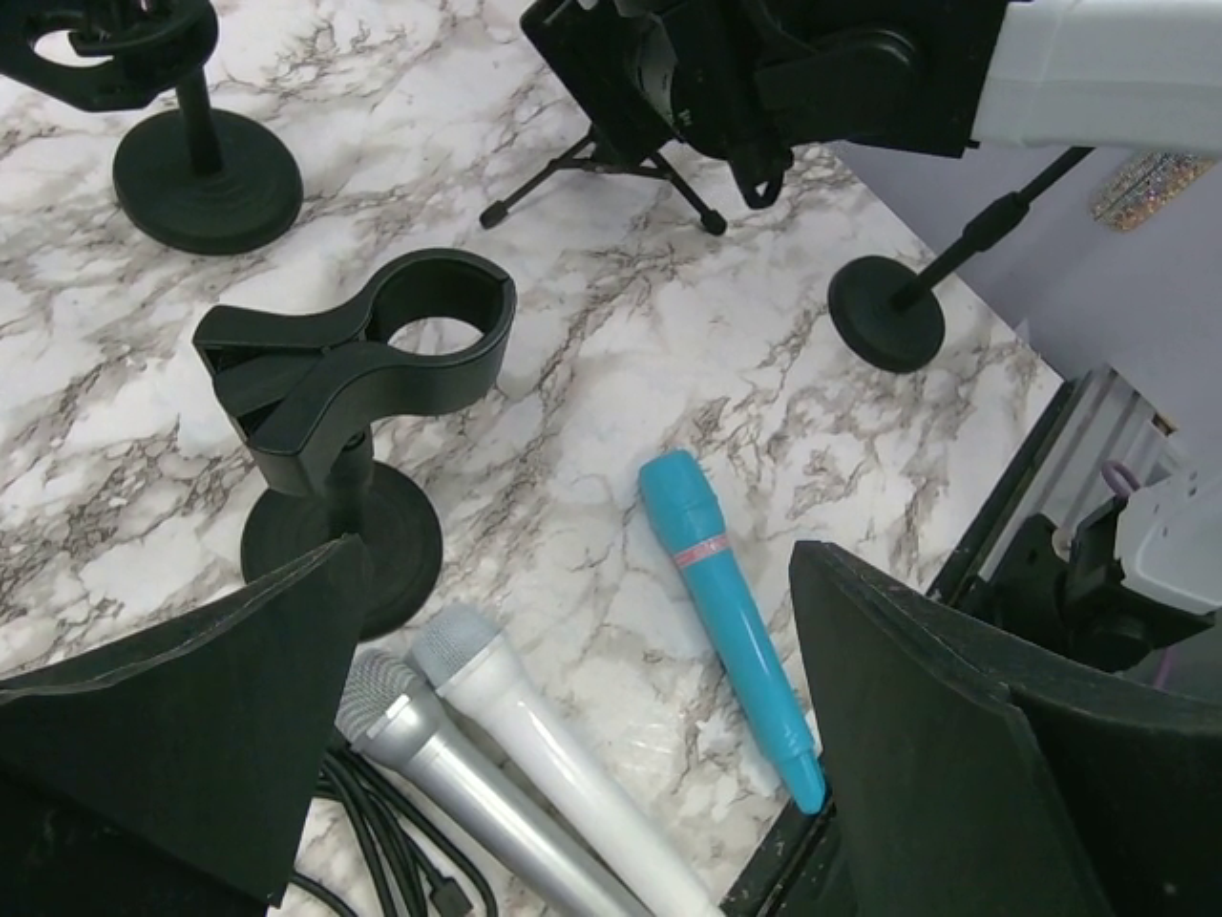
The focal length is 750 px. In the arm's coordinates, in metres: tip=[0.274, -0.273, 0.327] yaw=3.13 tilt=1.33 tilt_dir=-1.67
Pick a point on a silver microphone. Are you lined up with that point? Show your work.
Silver microphone: pixel (392, 717)
Going straight down, the gripper lands at: (441, 717)
Gap right in the picture ≈ -0.024 m
Gap up in the picture ≈ -0.001 m
Picture right, in the arm's axes = (cos(yaw), sin(yaw)) = (cos(3.13), sin(3.13)) = (-1.000, 0.012)
Picture up, in the arm's axes = (-sin(yaw), cos(yaw)) = (-0.012, -1.000)
Move = gap right · picture right + gap up · picture up = -0.024 · (-1.000, 0.012) + (-0.001) · (-0.012, -1.000) = (0.024, 0.001) m
Goal = tip + move = (0.274, -0.273) + (0.024, 0.001) = (0.298, -0.272) m
Distance to move = √(0.024² + 0.001²) = 0.024 m
Lined up (within 0.02 m)? 0.024 ≥ 0.02, so no
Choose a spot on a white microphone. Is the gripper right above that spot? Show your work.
White microphone: pixel (464, 654)
Going straight down, the gripper lands at: (441, 717)
Gap right in the picture ≈ 0.009 m
Gap up in the picture ≈ 0.031 m
Picture right, in the arm's axes = (cos(yaw), sin(yaw)) = (cos(3.13), sin(3.13)) = (-1.000, 0.012)
Picture up, in the arm's axes = (-sin(yaw), cos(yaw)) = (-0.012, -1.000)
Move = gap right · picture right + gap up · picture up = 0.009 · (-1.000, 0.012) + 0.031 · (-0.012, -1.000) = (-0.009, -0.031) m
Goal = tip + move = (0.274, -0.273) + (-0.009, -0.031) = (0.265, -0.304) m
Distance to move = √((-0.009)² + (-0.031)²) = 0.032 m
Lined up (within 0.02 m)? 0.032 ≥ 0.02, so no
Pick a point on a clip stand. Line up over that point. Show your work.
Clip stand: pixel (302, 383)
Going straight down, the gripper lands at: (441, 717)
Gap right in the picture ≈ -0.068 m
Gap up in the picture ≈ 0.069 m
Picture right, in the arm's axes = (cos(yaw), sin(yaw)) = (cos(3.13), sin(3.13)) = (-1.000, 0.012)
Picture up, in the arm's axes = (-sin(yaw), cos(yaw)) = (-0.012, -1.000)
Move = gap right · picture right + gap up · picture up = -0.068 · (-1.000, 0.012) + 0.069 · (-0.012, -1.000) = (0.067, -0.070) m
Goal = tip + move = (0.274, -0.273) + (0.067, -0.070) = (0.341, -0.343) m
Distance to move = √(0.067² + (-0.070)²) = 0.097 m
Lined up already (within 0.02 m)? 0.097 ≥ 0.02, so no
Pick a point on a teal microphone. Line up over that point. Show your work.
Teal microphone: pixel (680, 501)
Going straight down, the gripper lands at: (441, 717)
Gap right in the picture ≈ 0.135 m
Gap up in the picture ≈ 0.135 m
Picture right, in the arm's axes = (cos(yaw), sin(yaw)) = (cos(3.13), sin(3.13)) = (-1.000, 0.012)
Picture up, in the arm's axes = (-sin(yaw), cos(yaw)) = (-0.012, -1.000)
Move = gap right · picture right + gap up · picture up = 0.135 · (-1.000, 0.012) + 0.135 · (-0.012, -1.000) = (-0.137, -0.133) m
Goal = tip + move = (0.274, -0.273) + (-0.137, -0.133) = (0.137, -0.406) m
Distance to move = √((-0.137)² + (-0.133)²) = 0.191 m
Lined up already (within 0.02 m)? 0.191 ≥ 0.02, so no
